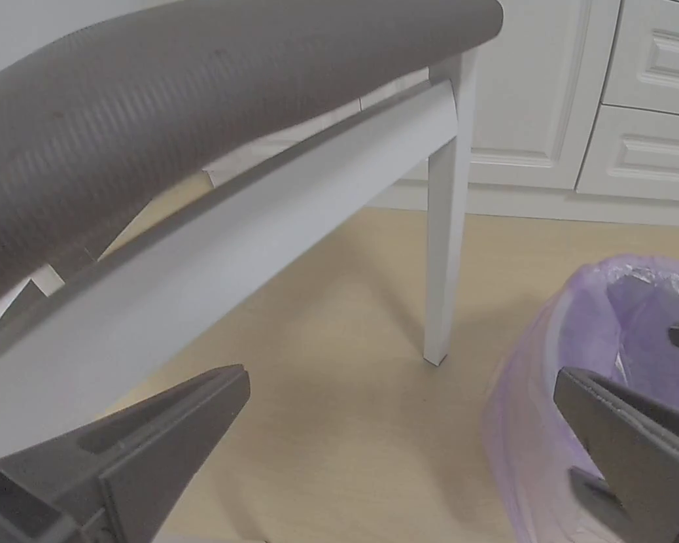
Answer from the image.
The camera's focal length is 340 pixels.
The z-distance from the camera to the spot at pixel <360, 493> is 37.2 centimetres.
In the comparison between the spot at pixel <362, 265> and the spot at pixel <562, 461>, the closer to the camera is the spot at pixel <562, 461>.
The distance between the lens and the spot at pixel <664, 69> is 30.2 centimetres.
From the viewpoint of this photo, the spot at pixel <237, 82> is 7.1 centimetres away.
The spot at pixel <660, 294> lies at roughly 22.3 centimetres from the camera.
